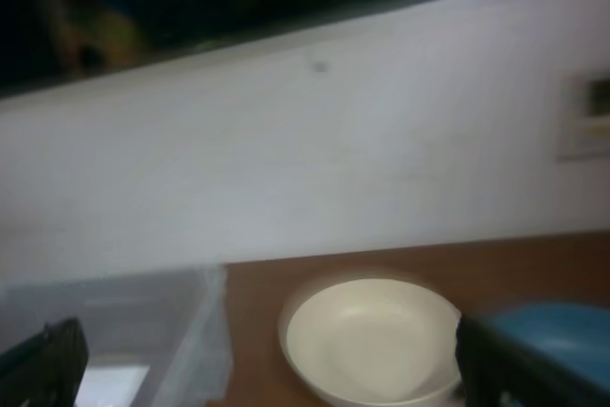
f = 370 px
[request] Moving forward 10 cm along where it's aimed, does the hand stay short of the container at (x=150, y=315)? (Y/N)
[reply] Y
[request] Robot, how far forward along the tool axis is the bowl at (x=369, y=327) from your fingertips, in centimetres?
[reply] 29.2 cm
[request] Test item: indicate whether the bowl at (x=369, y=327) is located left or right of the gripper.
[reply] right
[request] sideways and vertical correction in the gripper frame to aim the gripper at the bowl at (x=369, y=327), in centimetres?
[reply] 13.7 cm to the right, 27.2 cm down
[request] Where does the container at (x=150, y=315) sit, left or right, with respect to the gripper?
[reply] left
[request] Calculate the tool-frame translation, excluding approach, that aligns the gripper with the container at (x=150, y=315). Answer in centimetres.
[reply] 15.1 cm to the left, 27.0 cm down
